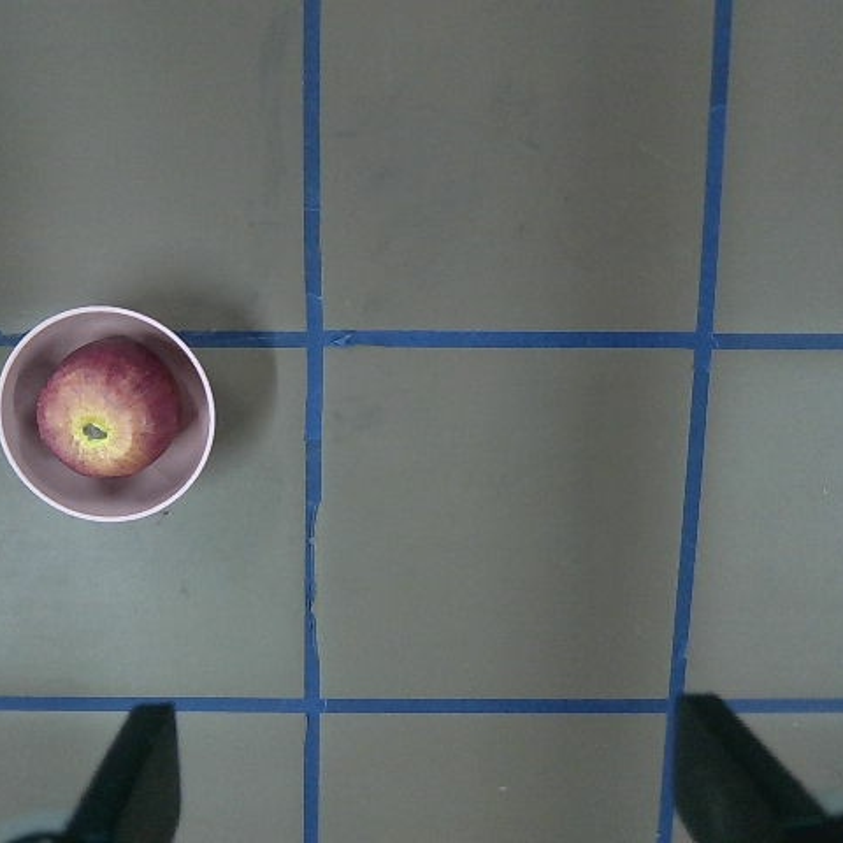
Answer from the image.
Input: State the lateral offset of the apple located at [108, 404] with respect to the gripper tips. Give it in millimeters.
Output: 152 mm left
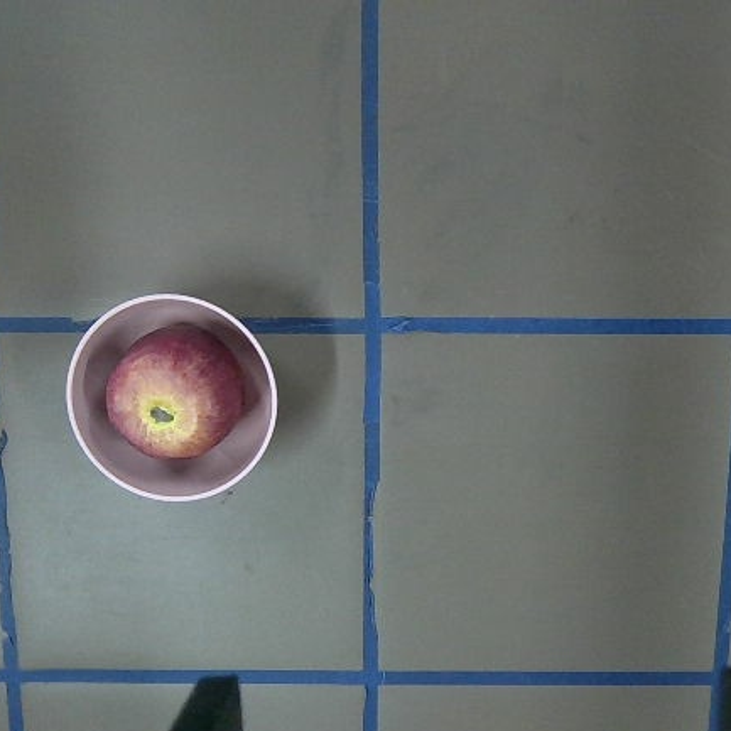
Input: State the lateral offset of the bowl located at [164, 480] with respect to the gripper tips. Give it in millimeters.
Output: 168 mm left
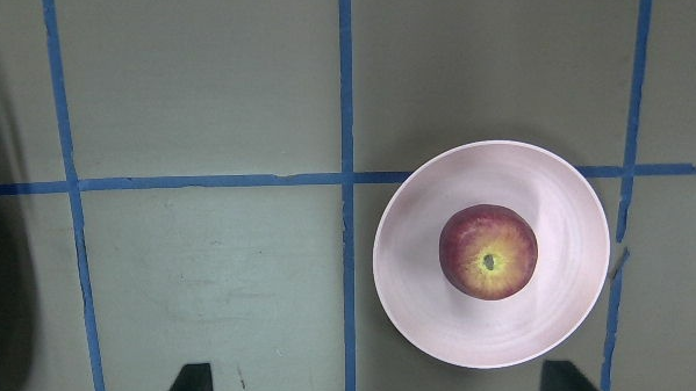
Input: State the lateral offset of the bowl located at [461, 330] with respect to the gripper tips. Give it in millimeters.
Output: 95 mm right
